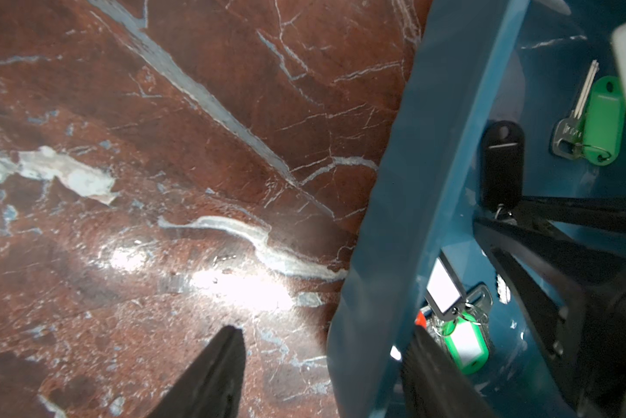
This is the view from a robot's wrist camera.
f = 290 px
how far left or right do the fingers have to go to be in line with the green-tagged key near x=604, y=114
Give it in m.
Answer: 0.162m to the right
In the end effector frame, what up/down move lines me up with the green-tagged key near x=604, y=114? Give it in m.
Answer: 0.042m up
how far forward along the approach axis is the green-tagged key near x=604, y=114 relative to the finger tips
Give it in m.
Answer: 0.101m
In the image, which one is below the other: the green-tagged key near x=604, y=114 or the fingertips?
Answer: the fingertips
